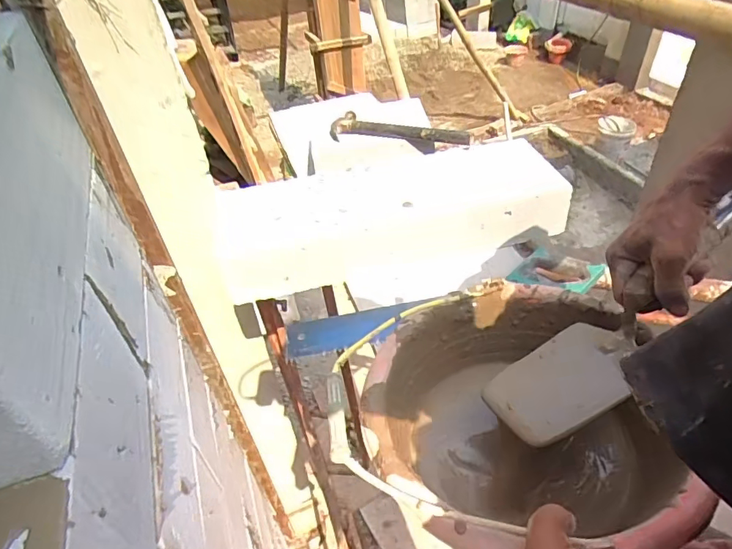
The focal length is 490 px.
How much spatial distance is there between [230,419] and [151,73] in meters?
0.826

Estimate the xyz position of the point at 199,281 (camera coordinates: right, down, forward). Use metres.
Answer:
(-0.357, 0.015, 1.098)

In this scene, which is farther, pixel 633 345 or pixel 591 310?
pixel 591 310

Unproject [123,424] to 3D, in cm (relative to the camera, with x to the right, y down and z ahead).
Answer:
(-26.6, 16.6, 56.7)

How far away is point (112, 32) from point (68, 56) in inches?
2.77

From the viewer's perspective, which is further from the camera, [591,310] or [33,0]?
[33,0]

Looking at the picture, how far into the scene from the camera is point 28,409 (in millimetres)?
378

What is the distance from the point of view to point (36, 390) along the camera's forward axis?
0.397 metres

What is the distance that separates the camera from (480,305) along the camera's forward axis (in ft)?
1.663

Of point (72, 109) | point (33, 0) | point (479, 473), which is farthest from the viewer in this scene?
point (72, 109)

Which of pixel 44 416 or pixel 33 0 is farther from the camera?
pixel 33 0

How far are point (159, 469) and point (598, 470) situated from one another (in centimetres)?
50.4

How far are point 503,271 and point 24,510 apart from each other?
2.235 ft

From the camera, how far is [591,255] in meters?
2.681

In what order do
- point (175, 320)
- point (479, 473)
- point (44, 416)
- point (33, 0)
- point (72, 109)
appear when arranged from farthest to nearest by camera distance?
point (175, 320) → point (72, 109) → point (33, 0) → point (479, 473) → point (44, 416)

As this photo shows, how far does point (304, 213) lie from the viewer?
2.563 ft

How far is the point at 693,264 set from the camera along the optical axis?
403 millimetres

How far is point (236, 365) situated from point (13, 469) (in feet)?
2.809

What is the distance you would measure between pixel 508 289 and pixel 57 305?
43.9 centimetres

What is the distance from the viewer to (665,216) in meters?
0.388

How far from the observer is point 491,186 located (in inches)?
31.93

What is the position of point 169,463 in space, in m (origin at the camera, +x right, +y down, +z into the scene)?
(-0.263, 0.254, 0.685)

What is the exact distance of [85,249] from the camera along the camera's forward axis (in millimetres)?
611
